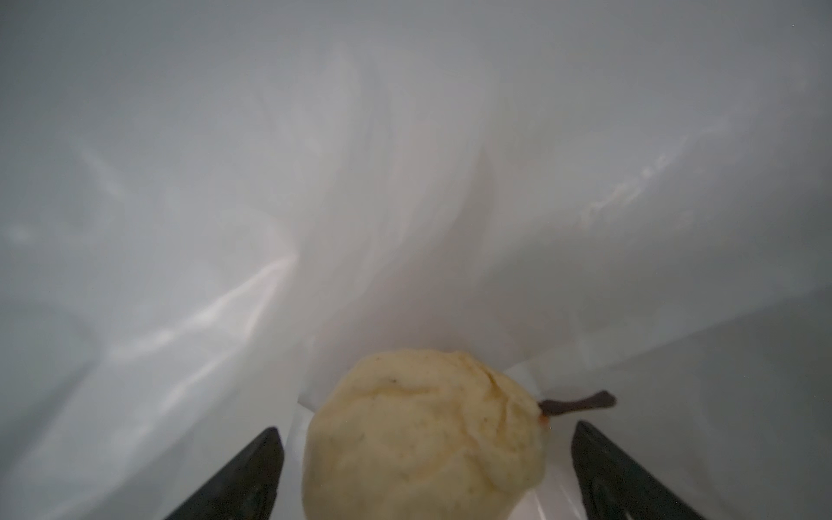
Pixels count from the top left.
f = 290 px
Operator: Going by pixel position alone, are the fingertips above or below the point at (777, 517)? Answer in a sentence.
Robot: The fingertips appear above the point at (777, 517) in the picture.
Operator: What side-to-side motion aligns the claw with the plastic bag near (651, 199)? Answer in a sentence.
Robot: Compared with the fingertips, the plastic bag near (651, 199) sits off to the side by 9.0 centimetres to the right.
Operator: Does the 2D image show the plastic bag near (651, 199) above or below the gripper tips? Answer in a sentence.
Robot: The plastic bag near (651, 199) appears above the gripper tips in the 2D image.
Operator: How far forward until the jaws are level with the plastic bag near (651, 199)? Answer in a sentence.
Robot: Along the gripper's pointing direction, the plastic bag near (651, 199) lies ahead of the fingertips by 5.0 centimetres.
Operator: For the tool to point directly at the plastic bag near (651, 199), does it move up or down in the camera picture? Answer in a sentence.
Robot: In this camera frame, the fingers aim at the plastic bag near (651, 199) once they move up.
